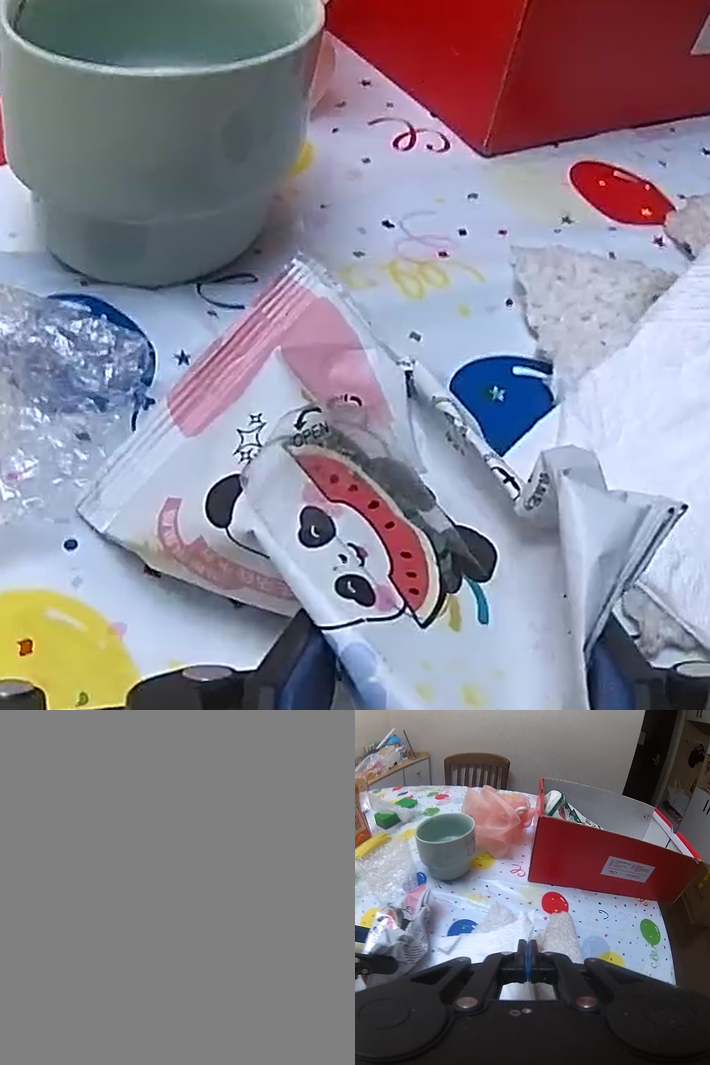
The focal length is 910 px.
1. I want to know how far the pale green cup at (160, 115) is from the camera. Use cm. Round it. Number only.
20
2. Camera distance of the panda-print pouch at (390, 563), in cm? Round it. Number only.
15
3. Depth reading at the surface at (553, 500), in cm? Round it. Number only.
15
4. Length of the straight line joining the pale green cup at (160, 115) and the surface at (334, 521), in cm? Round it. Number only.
11
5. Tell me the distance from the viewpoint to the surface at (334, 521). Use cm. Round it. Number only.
15
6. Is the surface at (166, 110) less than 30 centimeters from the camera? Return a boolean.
true
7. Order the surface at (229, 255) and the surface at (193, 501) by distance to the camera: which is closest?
surface at (193, 501)
